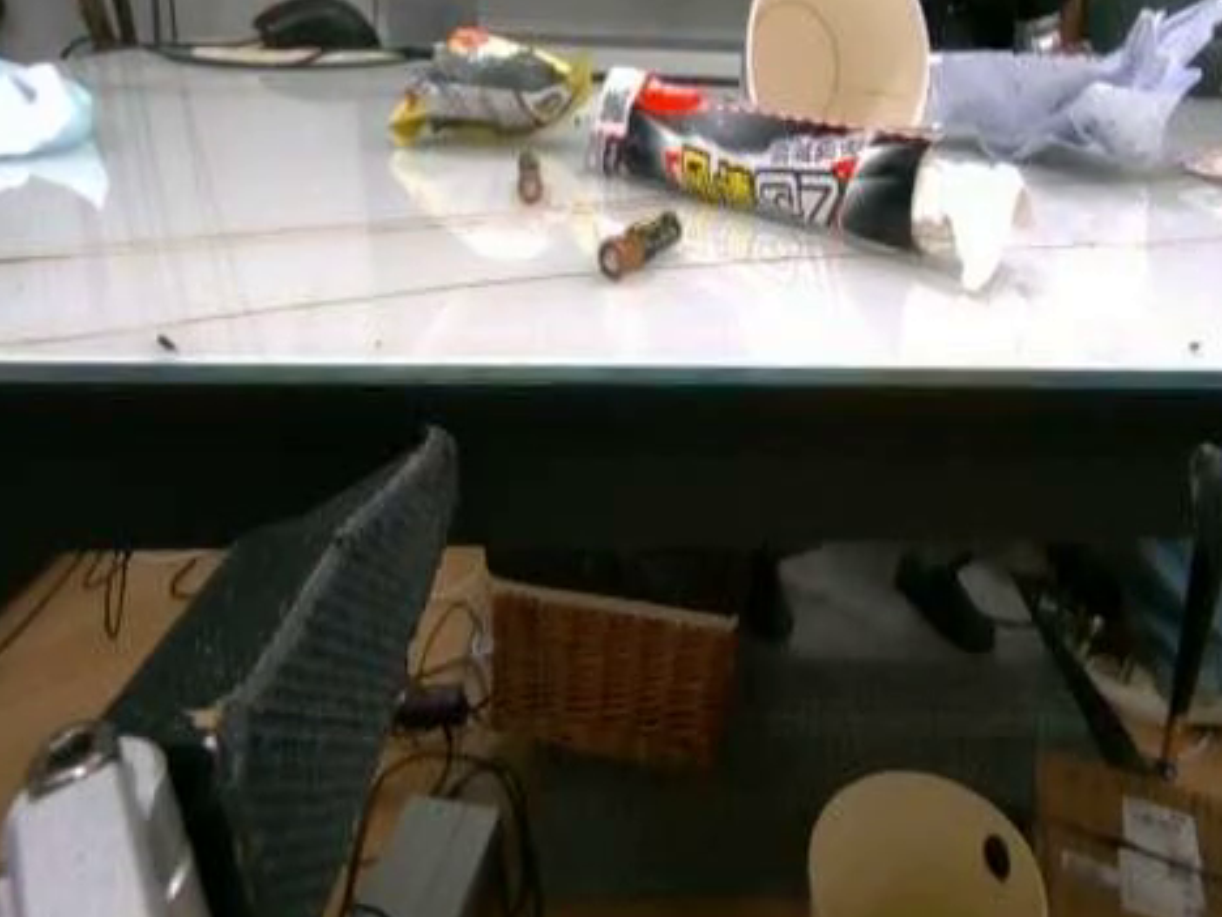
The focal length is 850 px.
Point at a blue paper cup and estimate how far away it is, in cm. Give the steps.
Pixel: (836, 37)
Opposite edges: (748, 33), (928, 33)
Apparent size = 928 - 748 = 180 px
Actual size ≈ 8.8 cm
Distance from the camera = focal length × actual size / apparent size = 850 × 8.8 / 180 = 41.6 cm
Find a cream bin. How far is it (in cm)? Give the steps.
Pixel: (925, 894)
Opposite edges: (810, 894), (1045, 894)
Apparent size = 1045 - 810 = 235 px
Actual size ≈ 23.1 cm
Distance from the camera = focal length × actual size / apparent size = 850 × 23.1 / 235 = 83.6 cm
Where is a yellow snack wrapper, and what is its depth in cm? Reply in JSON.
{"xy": [497, 87], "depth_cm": 43.6}
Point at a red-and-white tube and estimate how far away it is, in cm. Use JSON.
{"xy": [776, 165], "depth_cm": 33.7}
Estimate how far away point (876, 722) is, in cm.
122.2
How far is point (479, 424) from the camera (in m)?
0.226
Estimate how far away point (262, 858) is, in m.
0.072
